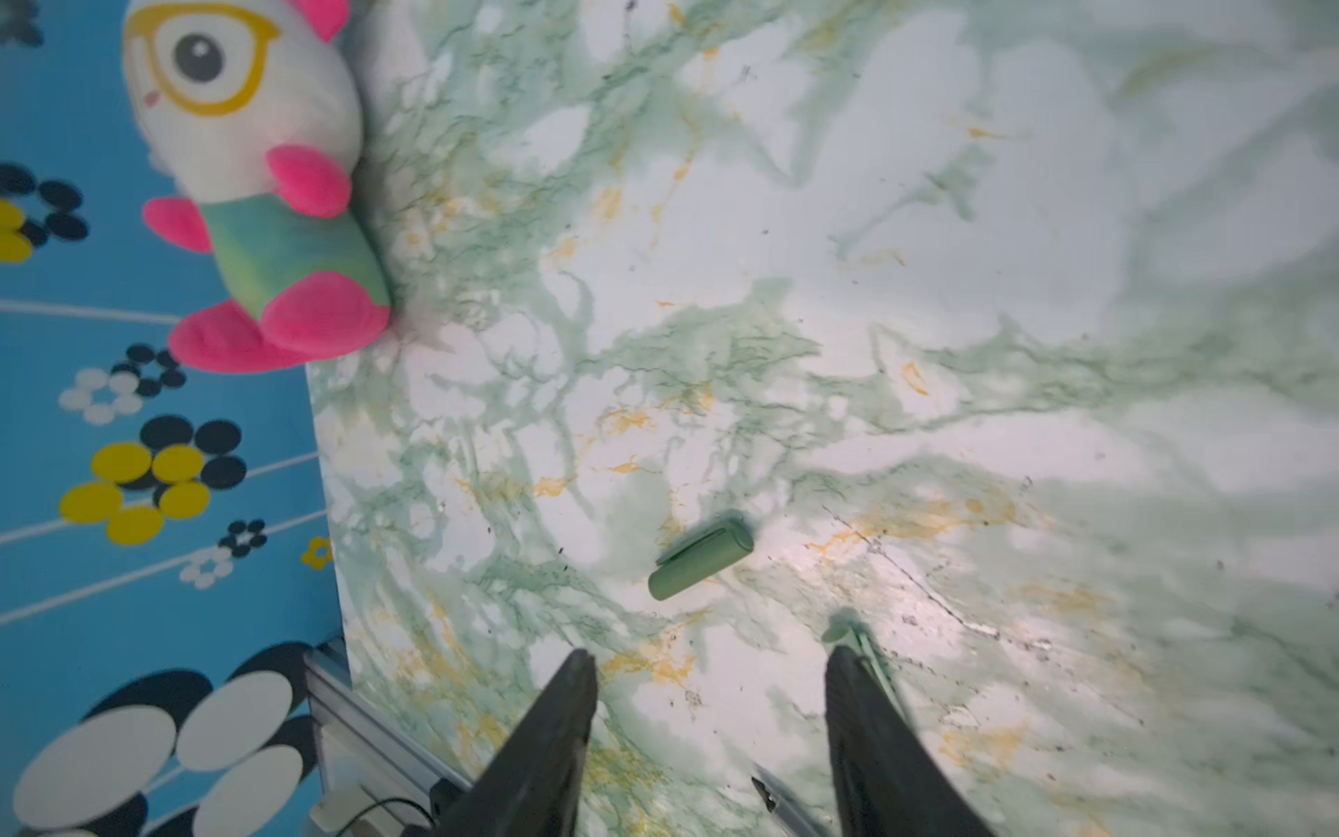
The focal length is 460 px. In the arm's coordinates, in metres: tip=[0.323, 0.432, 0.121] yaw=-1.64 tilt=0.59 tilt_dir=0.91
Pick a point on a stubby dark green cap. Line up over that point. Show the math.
Stubby dark green cap: at (699, 556)
Where the gripper would land: (830, 507)
Error right in the picture ≈ -0.053 m
Error up in the picture ≈ -0.028 m
Picture right, in the arm's axes = (cos(yaw), sin(yaw)) = (cos(-1.64), sin(-1.64)) = (-0.069, -0.998)
Picture up, in the arm's axes = (-sin(yaw), cos(yaw)) = (0.998, -0.069)
Move = error right × picture right + error up × picture up = -0.053 × (-0.069, -0.998) + (-0.028) × (0.998, -0.069) = (-0.024, 0.055) m
Goal = tip + move = (0.323, 0.432) + (-0.024, 0.055) = (0.299, 0.487) m
Length of the move = √((-0.024)² + 0.055²) = 0.060 m
Already lined up (within 0.02 m)? 0.060 ≥ 0.02, so no
